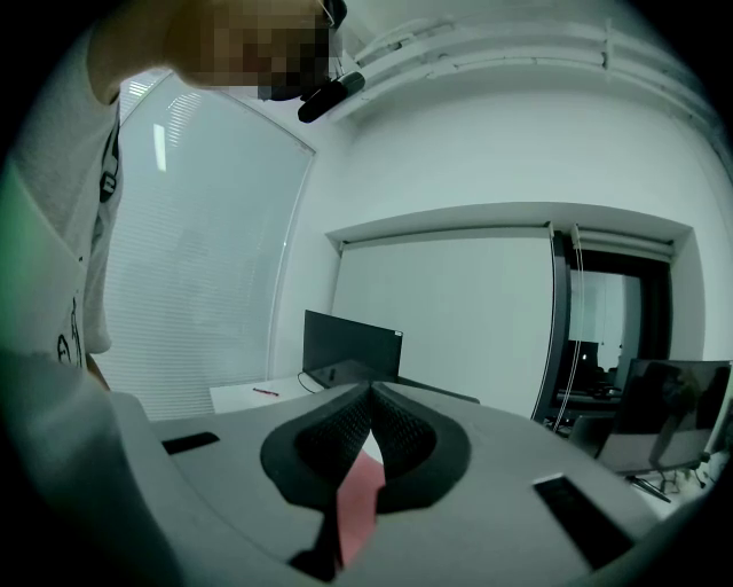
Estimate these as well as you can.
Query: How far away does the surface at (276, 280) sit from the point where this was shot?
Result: about 103.8 cm
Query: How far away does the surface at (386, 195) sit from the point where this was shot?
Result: about 98.2 cm
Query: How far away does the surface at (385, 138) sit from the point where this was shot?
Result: about 110.7 cm
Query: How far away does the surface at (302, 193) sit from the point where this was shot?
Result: about 108.8 cm
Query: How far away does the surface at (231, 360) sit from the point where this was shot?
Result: about 83.5 cm
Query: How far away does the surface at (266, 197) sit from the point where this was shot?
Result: about 91.2 cm
